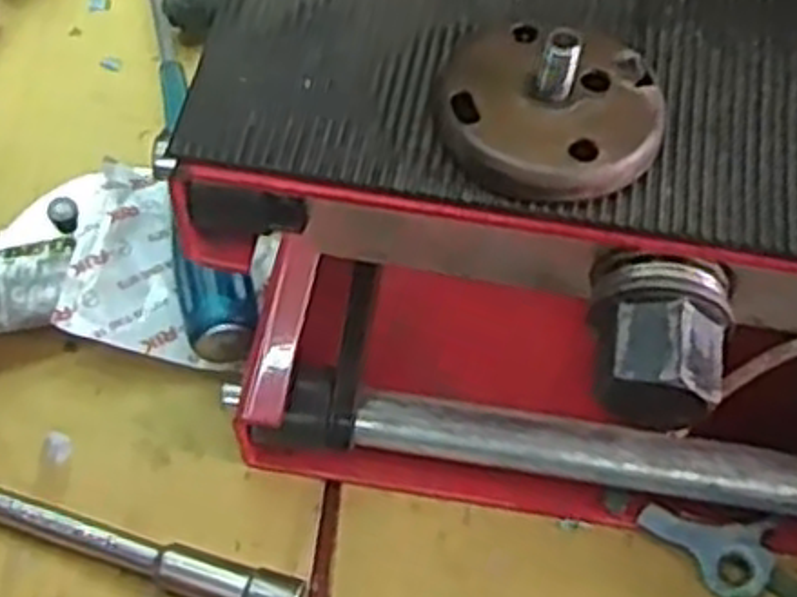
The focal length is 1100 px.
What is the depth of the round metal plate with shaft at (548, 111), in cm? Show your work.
Edges: (432, 111), (666, 111)
True span ≈ 5.1 cm
Span in pixels = 666 − 432 = 234 px
Depth = focal length × true span ÷ span in pixels = 1100 × 5.1 ÷ 234 = 24.0 cm
